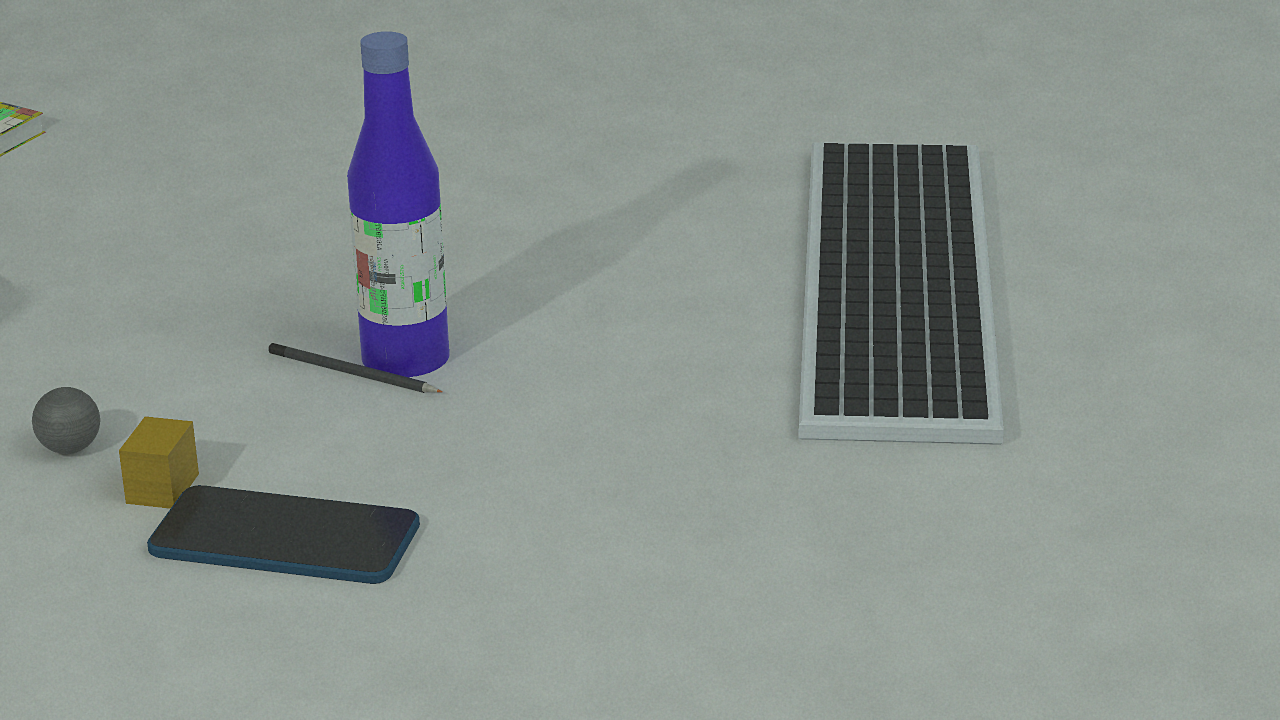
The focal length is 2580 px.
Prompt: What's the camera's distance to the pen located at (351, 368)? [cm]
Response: Estimated at 174 cm.

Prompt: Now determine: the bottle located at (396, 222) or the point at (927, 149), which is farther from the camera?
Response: The point at (927, 149), by depth.

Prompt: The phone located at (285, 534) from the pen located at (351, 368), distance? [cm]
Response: They're about 21 cm apart.

